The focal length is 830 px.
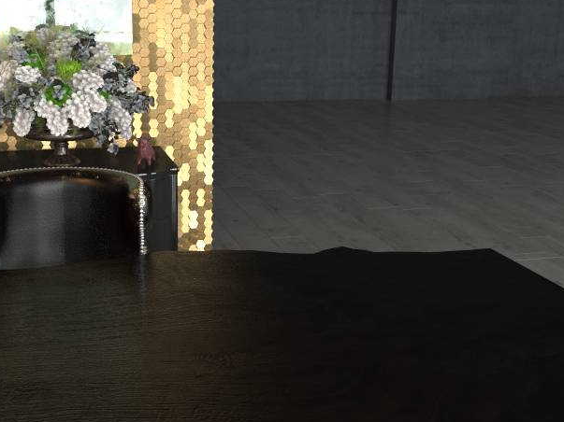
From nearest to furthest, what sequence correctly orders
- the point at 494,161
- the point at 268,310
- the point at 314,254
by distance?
1. the point at 268,310
2. the point at 314,254
3. the point at 494,161

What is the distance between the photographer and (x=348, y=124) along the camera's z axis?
10.0 metres

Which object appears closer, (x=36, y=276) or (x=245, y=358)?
(x=245, y=358)

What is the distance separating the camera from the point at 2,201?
2.23m

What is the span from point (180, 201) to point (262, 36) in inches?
284

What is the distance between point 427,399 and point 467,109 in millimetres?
10477

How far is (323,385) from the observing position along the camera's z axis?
149 cm

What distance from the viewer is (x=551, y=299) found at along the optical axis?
1946 mm

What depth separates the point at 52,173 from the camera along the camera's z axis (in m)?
2.32

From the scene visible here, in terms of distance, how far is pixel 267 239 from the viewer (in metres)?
5.43

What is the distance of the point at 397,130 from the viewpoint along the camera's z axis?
31.9 feet

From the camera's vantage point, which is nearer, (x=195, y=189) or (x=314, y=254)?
(x=314, y=254)

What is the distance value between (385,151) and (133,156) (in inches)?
178

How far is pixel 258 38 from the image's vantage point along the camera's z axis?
11.6 metres

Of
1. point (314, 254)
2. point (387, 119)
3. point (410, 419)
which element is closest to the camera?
point (410, 419)

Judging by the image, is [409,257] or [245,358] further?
[409,257]

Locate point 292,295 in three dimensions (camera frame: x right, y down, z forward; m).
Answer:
(0.02, 0.20, 1.92)

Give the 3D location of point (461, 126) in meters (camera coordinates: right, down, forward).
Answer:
(2.17, -1.03, 10.11)

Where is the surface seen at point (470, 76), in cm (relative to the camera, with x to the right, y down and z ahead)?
(284, -203, 1254)

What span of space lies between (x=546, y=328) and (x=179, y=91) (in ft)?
10.4

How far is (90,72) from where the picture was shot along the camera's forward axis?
3.79m

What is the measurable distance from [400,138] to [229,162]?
2.35m

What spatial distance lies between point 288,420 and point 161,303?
569 millimetres
